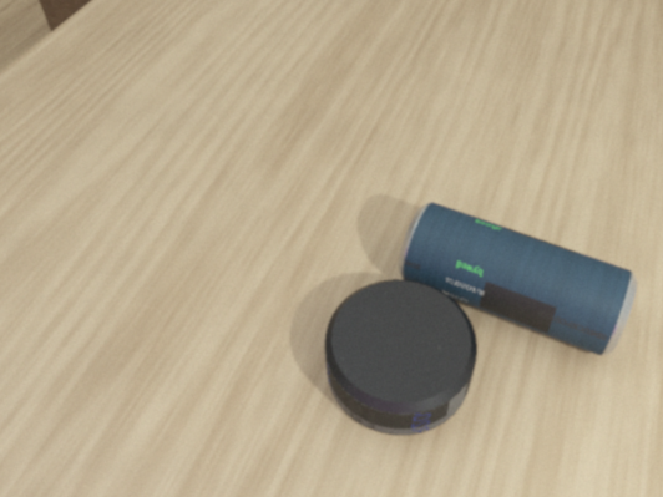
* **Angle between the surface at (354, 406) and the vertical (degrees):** 0
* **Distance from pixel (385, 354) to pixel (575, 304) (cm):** 11
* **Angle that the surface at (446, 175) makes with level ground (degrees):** 0
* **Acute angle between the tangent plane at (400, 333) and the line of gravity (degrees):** 90
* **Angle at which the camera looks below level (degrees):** 51
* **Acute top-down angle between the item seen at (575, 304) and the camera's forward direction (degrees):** 60
